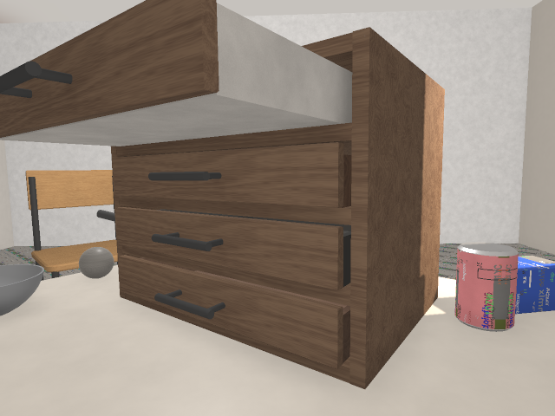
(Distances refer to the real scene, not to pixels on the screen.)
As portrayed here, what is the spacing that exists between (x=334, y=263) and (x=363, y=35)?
21.6 centimetres

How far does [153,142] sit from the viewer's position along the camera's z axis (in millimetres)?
521

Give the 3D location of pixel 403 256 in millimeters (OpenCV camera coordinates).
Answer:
(156, 60, 434)

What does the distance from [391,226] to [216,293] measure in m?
0.235

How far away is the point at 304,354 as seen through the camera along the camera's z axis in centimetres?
37.9

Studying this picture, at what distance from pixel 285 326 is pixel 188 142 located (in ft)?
0.894

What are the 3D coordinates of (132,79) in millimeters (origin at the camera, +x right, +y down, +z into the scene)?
(-99, -88, 239)

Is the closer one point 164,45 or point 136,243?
point 164,45

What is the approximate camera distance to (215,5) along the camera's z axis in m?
0.202

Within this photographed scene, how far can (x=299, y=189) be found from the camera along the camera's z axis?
36.4cm

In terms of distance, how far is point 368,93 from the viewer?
323mm

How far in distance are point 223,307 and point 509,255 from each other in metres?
0.380

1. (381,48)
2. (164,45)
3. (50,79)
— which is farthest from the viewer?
(381,48)

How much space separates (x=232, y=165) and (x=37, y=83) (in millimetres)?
205

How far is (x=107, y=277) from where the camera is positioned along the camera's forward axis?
2.449ft

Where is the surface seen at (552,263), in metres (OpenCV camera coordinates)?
(0.442, 0.088, 0.562)

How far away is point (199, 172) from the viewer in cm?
40.5

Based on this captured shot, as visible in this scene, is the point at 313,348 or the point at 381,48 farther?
the point at 313,348

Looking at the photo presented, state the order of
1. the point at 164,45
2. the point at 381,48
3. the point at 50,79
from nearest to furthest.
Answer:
the point at 164,45
the point at 50,79
the point at 381,48

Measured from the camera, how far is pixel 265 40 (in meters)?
0.243

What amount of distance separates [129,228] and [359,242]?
39.0cm

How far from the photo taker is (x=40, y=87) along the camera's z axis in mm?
329

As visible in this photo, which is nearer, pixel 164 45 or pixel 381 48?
pixel 164 45
